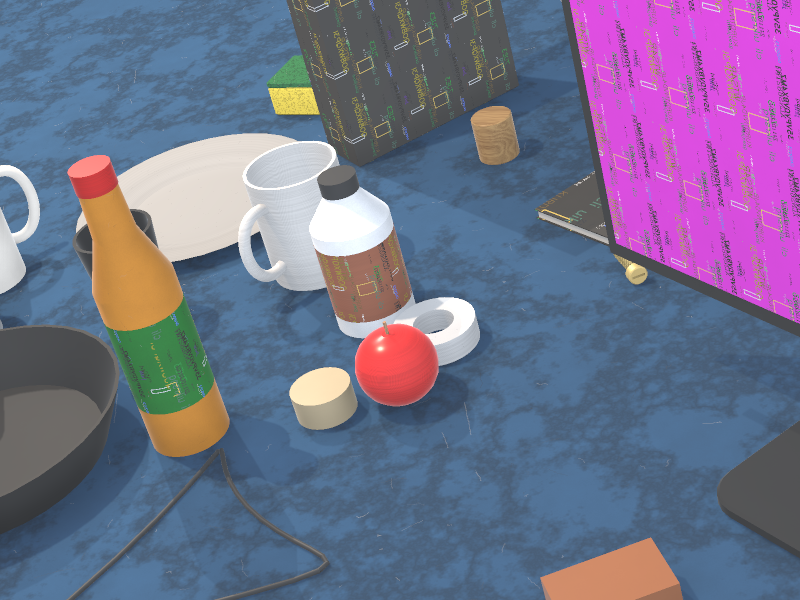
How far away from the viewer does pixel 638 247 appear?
1081mm

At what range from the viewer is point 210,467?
116.8cm

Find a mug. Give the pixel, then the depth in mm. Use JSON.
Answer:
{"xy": [286, 212], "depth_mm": 1302}

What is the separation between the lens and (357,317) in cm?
125.2

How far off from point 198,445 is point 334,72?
424mm

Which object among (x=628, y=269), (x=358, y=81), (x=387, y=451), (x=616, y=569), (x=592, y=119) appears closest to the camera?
(x=616, y=569)

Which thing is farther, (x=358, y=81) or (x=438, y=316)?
(x=358, y=81)

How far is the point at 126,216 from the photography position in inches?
43.52

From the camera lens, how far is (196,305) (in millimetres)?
1366

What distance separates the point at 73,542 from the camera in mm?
1132

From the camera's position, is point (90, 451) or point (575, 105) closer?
point (90, 451)

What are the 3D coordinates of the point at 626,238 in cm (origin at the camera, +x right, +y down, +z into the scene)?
(15.3, -4.2, 108.8)

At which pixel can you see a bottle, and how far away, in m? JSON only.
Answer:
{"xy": [148, 320], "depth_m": 1.124}

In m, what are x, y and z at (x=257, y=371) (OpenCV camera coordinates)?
(-0.111, 0.056, 1.259)

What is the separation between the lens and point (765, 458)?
3.342ft

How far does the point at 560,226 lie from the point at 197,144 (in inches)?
17.30

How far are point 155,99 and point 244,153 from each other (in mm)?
235

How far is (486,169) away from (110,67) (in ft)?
1.999

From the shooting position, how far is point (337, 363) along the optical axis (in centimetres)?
124.2
